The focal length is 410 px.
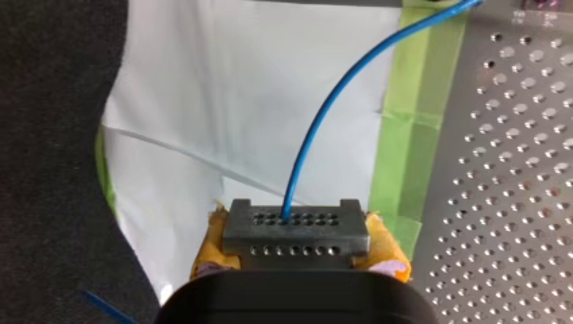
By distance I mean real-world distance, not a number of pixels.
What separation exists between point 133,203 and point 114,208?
40 mm

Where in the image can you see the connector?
[295,224]

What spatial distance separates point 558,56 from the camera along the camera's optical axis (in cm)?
29.2

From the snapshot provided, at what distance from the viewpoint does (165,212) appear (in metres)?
0.56

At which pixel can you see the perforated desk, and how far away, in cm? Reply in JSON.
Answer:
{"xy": [514, 177], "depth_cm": 33.4}

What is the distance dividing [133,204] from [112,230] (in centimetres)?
5.4

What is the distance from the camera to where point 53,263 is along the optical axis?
0.52m

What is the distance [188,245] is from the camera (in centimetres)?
57.3

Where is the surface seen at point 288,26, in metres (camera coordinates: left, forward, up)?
(0.000, 0.378, 0.137)

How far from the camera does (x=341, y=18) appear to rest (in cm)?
35.3

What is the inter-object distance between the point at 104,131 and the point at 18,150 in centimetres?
12.5

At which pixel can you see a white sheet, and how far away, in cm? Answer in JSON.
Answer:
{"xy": [258, 101], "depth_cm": 42.2}

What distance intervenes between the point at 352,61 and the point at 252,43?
4.14 inches

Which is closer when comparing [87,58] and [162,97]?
[87,58]

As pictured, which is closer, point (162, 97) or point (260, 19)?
point (260, 19)

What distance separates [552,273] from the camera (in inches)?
13.67

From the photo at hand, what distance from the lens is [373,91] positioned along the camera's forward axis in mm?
360

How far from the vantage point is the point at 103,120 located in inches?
21.54

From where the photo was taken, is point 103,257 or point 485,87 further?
point 103,257

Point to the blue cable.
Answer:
[291, 189]

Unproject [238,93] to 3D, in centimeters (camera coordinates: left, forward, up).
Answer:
(5.3, 43.2, 8.5)
